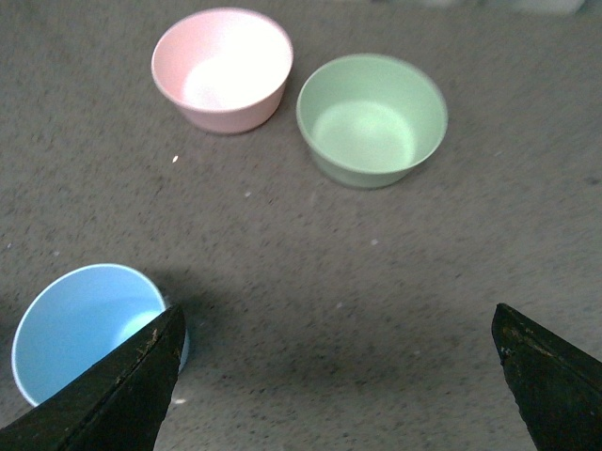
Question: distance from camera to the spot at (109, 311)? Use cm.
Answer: 24.4

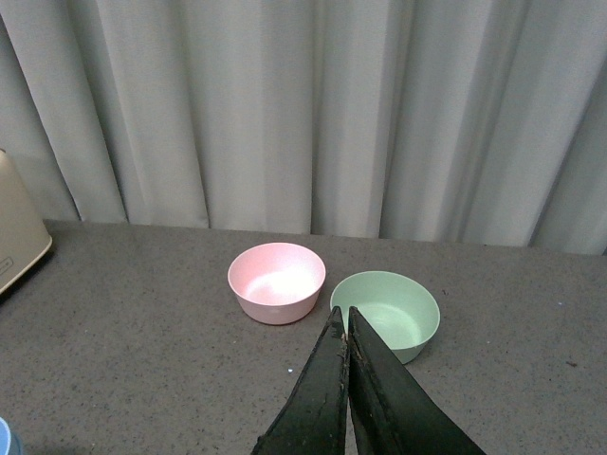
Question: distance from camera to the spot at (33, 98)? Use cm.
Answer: 50.3

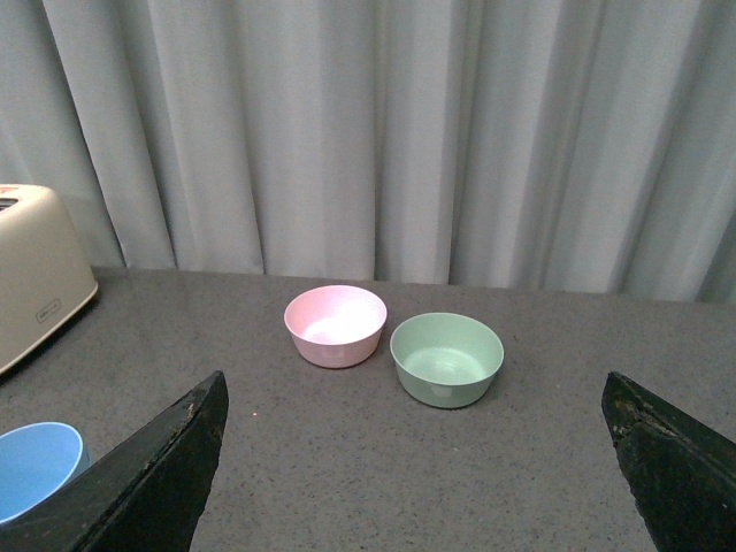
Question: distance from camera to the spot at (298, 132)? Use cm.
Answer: 58.1

